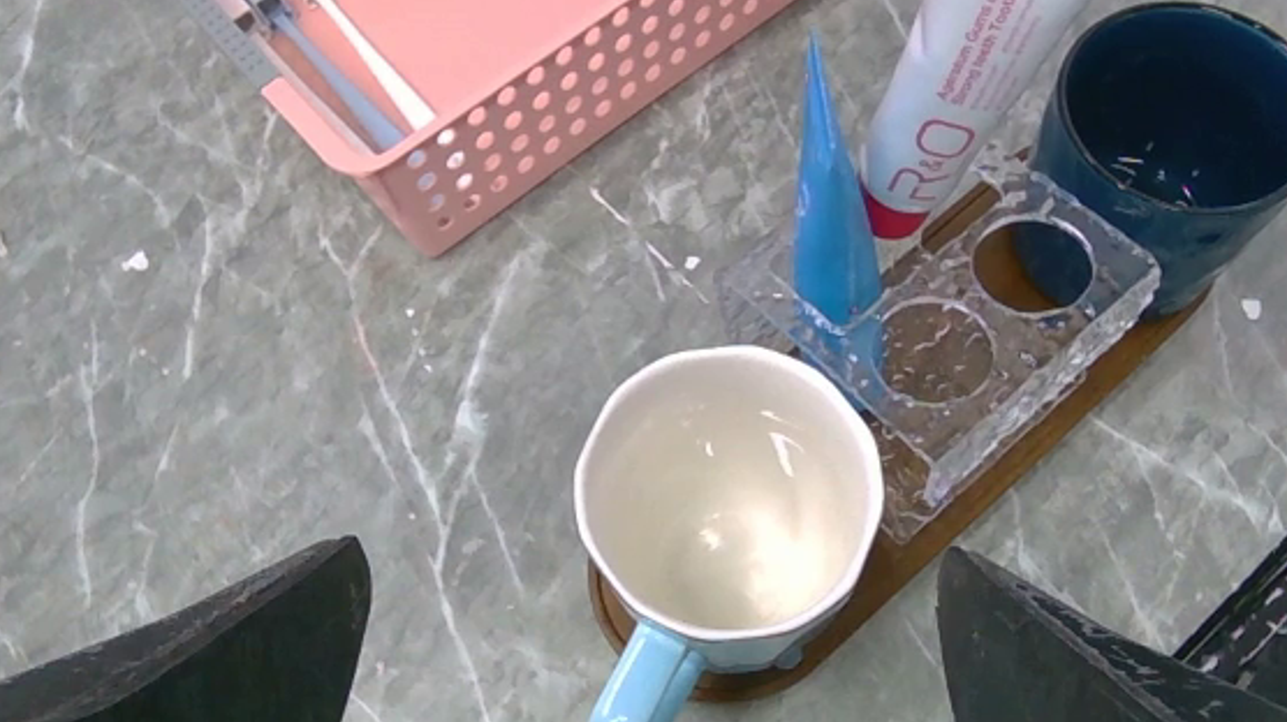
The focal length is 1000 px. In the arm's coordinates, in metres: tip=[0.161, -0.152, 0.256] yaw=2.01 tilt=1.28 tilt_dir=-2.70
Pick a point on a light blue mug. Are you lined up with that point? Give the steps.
Light blue mug: pixel (730, 468)
Where the gripper would land if it went straight down: (678, 697)
Error right in the image ≈ 0.015 m
Error up in the image ≈ 0.078 m
Image right, in the arm's axes = (cos(yaw), sin(yaw)) = (cos(2.01), sin(2.01)) = (-0.425, 0.905)
Image up, in the arm's axes = (-sin(yaw), cos(yaw)) = (-0.905, -0.425)
Move = error right × image right + error up × image up = 0.015 × (-0.425, 0.905) + 0.078 × (-0.905, -0.425) = (-0.077, -0.020) m
Target = tip + move = (0.161, -0.152) + (-0.077, -0.020) = (0.084, -0.172) m
Length of the move = √((-0.077)² + (-0.020)²) = 0.080 m
Lined up (within 0.02 m)? 0.080 ≥ 0.02, so no
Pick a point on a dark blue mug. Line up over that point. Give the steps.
Dark blue mug: pixel (1193, 126)
Where the gripper would land if it went straight down: (678, 697)
Error right in the image ≈ 0.195 m
Error up in the image ≈ 0.225 m
Image right, in the arm's axes = (cos(yaw), sin(yaw)) = (cos(2.01), sin(2.01)) = (-0.425, 0.905)
Image up, in the arm's axes = (-sin(yaw), cos(yaw)) = (-0.905, -0.425)
Move = error right × image right + error up × image up = 0.195 × (-0.425, 0.905) + 0.225 × (-0.905, -0.425) = (-0.286, 0.081) m
Target = tip + move = (0.161, -0.152) + (-0.286, 0.081) = (-0.125, -0.071) m
Length of the move = √((-0.286)² + 0.081²) = 0.297 m
Lined up to begin with (within 0.02 m)? 0.297 ≥ 0.02, so no
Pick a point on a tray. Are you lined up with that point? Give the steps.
Tray: pixel (545, 3)
Where the gripper would land if it went straight down: (678, 697)
Error right in the image ≈ -0.076 m
Error up in the image ≈ 0.360 m
Image right, in the arm's axes = (cos(yaw), sin(yaw)) = (cos(2.01), sin(2.01)) = (-0.425, 0.905)
Image up, in the arm's axes = (-sin(yaw), cos(yaw)) = (-0.905, -0.425)
Move = error right × image right + error up × image up = -0.076 × (-0.425, 0.905) + 0.360 × (-0.905, -0.425) = (-0.293, -0.222) m
Target = tip + move = (0.161, -0.152) + (-0.293, -0.222) = (-0.132, -0.374) m
Length of the move = √((-0.293)² + (-0.222)²) = 0.368 m
Lined up (within 0.02 m)? 0.368 ≥ 0.02, so no
